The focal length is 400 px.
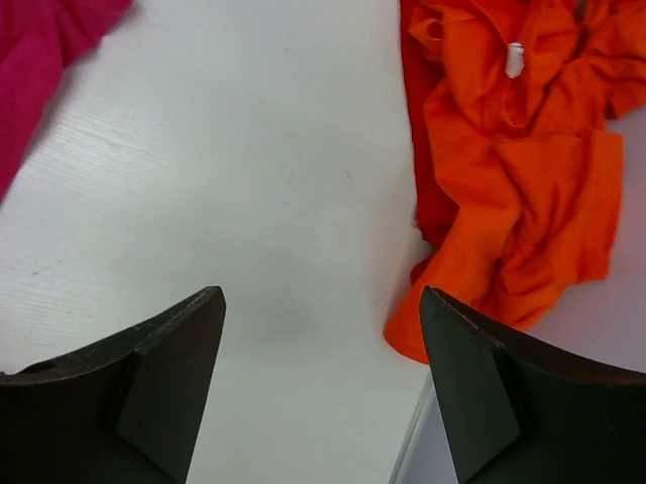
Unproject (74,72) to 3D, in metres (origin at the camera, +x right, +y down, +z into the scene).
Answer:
(-0.177, -0.122, 0.284)

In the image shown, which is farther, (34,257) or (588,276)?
(588,276)

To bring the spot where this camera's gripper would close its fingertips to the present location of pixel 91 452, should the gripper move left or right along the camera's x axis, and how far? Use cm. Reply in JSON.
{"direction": "left", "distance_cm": 3.8}

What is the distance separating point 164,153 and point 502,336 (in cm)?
29.0

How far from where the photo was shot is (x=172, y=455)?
0.324 feet

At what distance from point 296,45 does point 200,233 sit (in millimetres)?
183

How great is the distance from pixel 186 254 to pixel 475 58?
304 mm

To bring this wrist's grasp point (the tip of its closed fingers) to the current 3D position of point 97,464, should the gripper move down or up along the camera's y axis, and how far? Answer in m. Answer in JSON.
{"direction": "down", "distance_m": 0.018}

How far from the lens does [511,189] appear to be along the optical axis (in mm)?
366

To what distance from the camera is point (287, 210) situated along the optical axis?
14.13 inches

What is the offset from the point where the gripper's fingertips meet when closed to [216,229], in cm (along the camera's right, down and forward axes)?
(-8.7, -3.0, 18.7)

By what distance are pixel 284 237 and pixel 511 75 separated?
0.248 metres

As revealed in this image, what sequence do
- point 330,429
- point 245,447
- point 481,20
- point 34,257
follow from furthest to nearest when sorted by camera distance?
point 330,429 > point 245,447 > point 481,20 > point 34,257

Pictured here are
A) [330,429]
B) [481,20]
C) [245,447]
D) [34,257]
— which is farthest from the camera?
[330,429]

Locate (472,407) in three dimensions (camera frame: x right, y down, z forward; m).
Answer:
(0.038, 0.042, 0.098)

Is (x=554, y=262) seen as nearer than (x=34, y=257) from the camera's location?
No

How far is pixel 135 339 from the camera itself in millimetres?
93

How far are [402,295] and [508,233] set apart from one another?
0.396 ft

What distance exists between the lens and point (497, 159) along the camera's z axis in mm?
376

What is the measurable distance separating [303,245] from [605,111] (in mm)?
353

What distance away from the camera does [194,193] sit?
0.326m

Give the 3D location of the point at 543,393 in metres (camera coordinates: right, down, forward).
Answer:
(0.038, 0.026, 0.067)

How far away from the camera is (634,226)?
37.7cm

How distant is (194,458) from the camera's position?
0.351 meters

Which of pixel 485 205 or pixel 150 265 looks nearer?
pixel 150 265

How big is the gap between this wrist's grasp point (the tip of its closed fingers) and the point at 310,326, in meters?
0.240

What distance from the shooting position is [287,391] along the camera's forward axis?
379 mm
